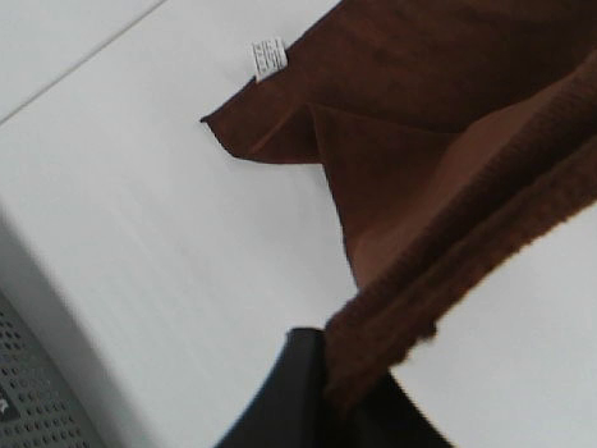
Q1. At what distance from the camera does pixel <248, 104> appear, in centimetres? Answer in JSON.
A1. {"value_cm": 48.6}

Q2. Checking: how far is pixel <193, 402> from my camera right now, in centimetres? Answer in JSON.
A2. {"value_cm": 46.6}

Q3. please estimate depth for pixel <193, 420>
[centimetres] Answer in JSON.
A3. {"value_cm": 46.4}

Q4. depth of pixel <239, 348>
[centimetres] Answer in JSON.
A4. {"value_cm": 46.6}

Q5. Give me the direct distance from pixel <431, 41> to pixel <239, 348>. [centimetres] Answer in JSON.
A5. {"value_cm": 26.7}

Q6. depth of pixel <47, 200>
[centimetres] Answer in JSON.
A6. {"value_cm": 51.6}

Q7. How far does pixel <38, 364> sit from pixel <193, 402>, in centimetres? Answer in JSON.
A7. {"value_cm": 11.0}

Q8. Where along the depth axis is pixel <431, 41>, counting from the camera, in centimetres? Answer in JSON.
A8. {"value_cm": 46.2}

